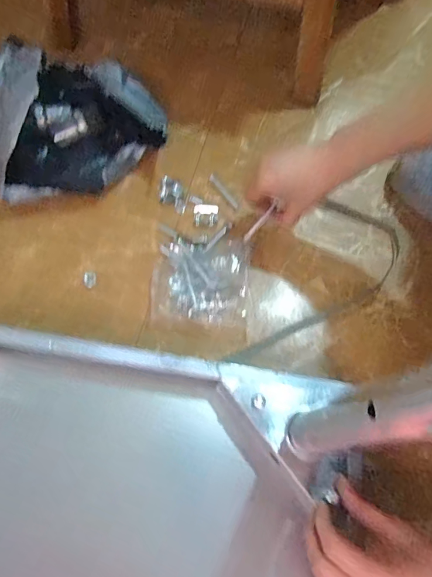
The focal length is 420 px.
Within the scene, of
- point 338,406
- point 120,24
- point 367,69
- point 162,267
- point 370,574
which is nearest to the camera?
point 370,574

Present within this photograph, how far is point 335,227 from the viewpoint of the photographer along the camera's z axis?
1.722 feet

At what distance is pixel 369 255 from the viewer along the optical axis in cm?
51.3

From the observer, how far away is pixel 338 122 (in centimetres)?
60.1

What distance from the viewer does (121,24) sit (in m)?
0.58

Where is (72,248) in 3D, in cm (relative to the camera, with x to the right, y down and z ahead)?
(-16.8, -4.8, 48.6)

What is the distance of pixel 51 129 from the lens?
51.8 centimetres

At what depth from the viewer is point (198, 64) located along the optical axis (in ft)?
2.04

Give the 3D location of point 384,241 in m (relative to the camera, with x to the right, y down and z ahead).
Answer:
(0.206, -0.059, 0.521)

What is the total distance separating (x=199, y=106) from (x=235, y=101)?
2.41 inches

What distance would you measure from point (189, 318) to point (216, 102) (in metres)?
0.39

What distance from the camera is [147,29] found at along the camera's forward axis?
0.58 metres

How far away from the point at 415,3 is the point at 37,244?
27.57 inches

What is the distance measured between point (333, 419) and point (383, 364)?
3.98 inches

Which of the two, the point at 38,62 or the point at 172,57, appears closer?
the point at 38,62

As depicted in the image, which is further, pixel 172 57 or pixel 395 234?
pixel 172 57

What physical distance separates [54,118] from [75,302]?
0.808ft

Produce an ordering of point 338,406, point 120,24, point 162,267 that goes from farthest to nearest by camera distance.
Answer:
1. point 120,24
2. point 162,267
3. point 338,406

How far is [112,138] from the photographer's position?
0.52m

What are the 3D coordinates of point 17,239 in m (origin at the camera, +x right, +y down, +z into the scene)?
(-0.233, -0.057, 0.486)

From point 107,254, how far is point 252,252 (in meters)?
0.17

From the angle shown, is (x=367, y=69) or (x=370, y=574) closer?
(x=370, y=574)

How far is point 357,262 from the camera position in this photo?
1.656ft
